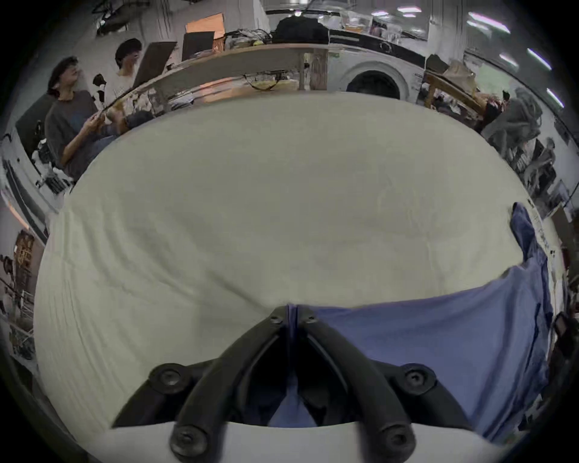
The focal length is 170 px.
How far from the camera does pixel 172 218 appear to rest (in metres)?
0.167

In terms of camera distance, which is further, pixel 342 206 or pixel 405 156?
pixel 405 156

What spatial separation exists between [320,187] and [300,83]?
0.893m

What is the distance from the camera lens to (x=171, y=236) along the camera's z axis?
0.509 ft

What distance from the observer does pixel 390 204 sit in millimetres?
169

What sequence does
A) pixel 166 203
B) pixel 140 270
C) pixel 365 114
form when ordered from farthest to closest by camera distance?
pixel 365 114 → pixel 166 203 → pixel 140 270

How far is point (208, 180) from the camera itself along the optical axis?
0.197 meters

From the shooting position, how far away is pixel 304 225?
158 mm

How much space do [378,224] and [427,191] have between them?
0.114 meters

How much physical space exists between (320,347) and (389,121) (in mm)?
453

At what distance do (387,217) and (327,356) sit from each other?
0.488ft

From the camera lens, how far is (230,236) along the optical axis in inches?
6.06

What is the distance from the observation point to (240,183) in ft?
0.622

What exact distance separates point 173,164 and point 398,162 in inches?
14.00

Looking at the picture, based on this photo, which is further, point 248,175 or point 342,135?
point 342,135

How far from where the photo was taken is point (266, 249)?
0.482 feet

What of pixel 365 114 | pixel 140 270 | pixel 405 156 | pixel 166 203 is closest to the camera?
pixel 140 270

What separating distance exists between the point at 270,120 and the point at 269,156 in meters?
0.139

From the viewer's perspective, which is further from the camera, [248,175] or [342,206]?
[248,175]

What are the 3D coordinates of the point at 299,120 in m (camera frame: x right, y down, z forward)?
(0.018, -0.213, 0.283)

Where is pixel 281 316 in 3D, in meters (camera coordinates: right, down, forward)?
(-0.005, 0.050, 0.093)

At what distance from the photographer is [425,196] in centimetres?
17.6

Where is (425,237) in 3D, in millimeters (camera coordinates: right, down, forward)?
(149, 6, 150)
